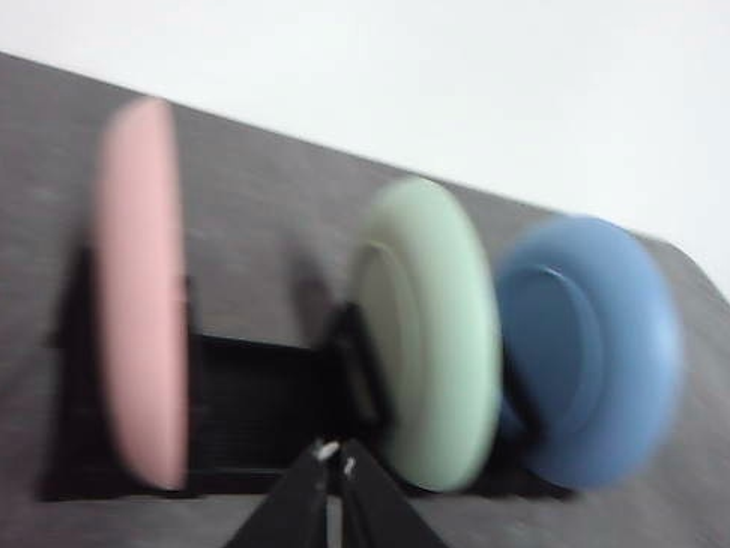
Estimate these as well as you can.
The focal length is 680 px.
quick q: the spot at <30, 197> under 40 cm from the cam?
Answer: no
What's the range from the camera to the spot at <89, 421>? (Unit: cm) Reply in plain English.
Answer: The spot at <89, 421> sits 32.0 cm from the camera.
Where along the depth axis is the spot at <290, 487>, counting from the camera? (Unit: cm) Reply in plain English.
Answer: The estimated depth of the spot at <290, 487> from the camera is 10.2 cm.
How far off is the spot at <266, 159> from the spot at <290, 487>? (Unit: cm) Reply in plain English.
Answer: The spot at <266, 159> lies at a distance from the spot at <290, 487> of about 64.8 cm.
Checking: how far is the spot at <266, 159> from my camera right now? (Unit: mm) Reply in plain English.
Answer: Measured from the camera, the spot at <266, 159> is 724 mm away.
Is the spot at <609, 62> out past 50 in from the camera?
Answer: no
